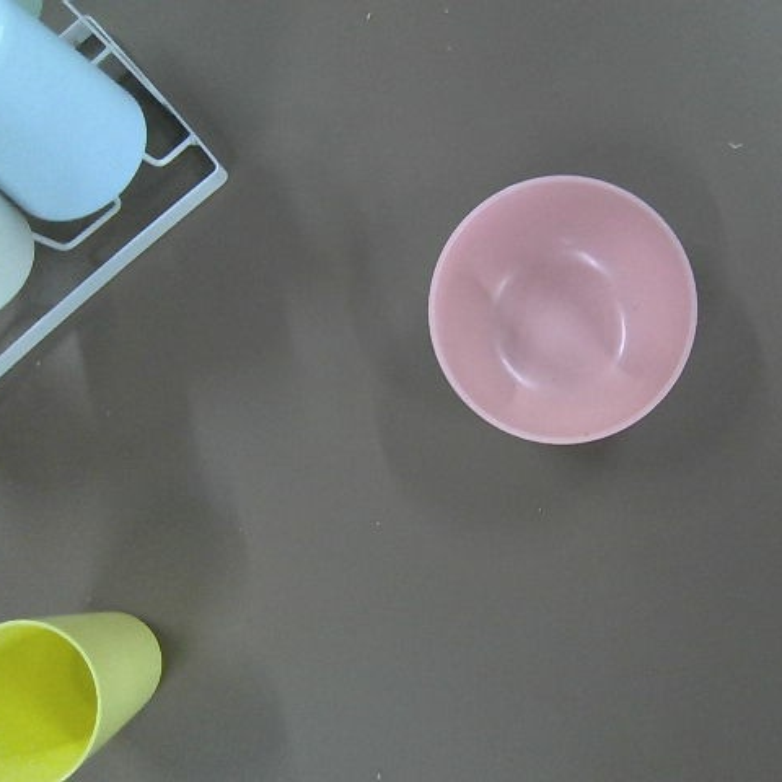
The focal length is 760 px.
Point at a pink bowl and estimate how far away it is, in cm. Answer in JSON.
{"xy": [562, 297], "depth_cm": 43.2}
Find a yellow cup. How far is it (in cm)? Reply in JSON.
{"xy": [64, 680], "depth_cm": 40.8}
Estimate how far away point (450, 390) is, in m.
0.434
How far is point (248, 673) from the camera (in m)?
0.417
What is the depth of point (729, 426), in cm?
42.6
